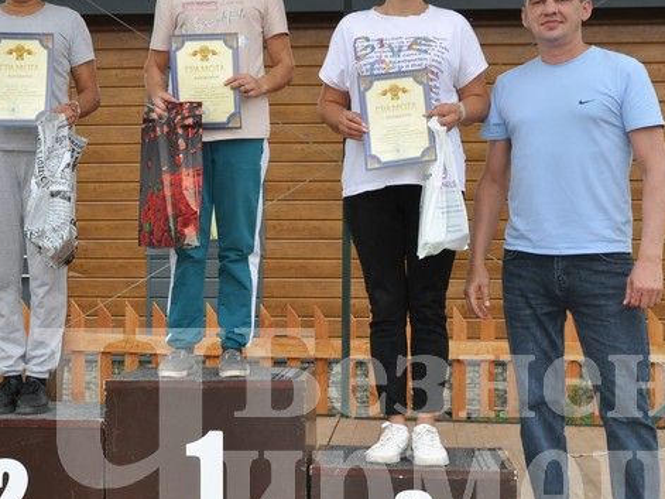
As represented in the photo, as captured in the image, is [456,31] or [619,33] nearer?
[456,31]

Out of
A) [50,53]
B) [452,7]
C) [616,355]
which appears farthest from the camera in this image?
[452,7]

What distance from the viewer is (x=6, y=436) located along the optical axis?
122 inches

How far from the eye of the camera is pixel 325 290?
8.90 meters

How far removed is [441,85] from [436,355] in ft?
2.75

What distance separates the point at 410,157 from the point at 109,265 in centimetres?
610

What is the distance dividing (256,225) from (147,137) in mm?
462

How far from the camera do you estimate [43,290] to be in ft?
10.9

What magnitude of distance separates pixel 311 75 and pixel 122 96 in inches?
64.4

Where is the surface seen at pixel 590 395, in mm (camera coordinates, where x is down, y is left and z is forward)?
(943, -1679, 6957)

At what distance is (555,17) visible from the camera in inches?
118

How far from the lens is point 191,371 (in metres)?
3.22

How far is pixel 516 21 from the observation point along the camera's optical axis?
28.7ft

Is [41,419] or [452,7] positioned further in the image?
[452,7]

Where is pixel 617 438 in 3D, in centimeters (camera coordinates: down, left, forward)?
(52, -79, 296)

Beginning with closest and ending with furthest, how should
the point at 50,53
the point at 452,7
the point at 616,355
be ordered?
the point at 616,355 < the point at 50,53 < the point at 452,7

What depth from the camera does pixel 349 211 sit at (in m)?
3.27

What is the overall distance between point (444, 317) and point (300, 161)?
19.0 feet

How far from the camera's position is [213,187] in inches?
135

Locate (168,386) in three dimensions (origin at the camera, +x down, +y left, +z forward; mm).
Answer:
(401, 482, 3062)

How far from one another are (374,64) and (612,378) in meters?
1.18

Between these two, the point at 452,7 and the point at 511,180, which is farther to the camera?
the point at 452,7

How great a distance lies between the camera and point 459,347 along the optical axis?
609 cm
